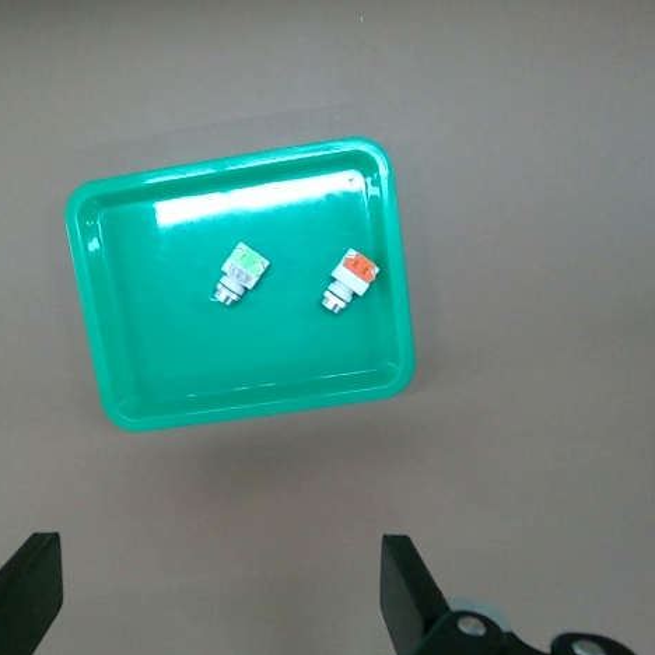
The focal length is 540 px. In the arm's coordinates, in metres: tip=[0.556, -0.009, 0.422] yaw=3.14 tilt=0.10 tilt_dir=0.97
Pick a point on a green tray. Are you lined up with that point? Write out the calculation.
Green tray: pixel (179, 357)
Spot straight below the gripper: (271, 329)
Gap right in the image: about -0.102 m
Gap up in the image: about -0.030 m
Image right, in the arm's axes = (cos(yaw), sin(yaw)) = (cos(3.14), sin(3.14)) = (-1.000, 0.002)
Image up, in the arm's axes = (-sin(yaw), cos(yaw)) = (-0.002, -1.000)
Move = gap right * image right + gap up * image up = -0.102 * (-1.000, 0.002) + (-0.030) * (-0.002, -1.000) = (0.102, 0.030) m
New position = tip + move = (0.556, -0.009) + (0.102, 0.030) = (0.658, 0.021) m
Distance to move = sqrt(0.102^2 + 0.030^2) = 0.106 m
Lined up (within 0.02 m)? 0.106 >= 0.02, so no
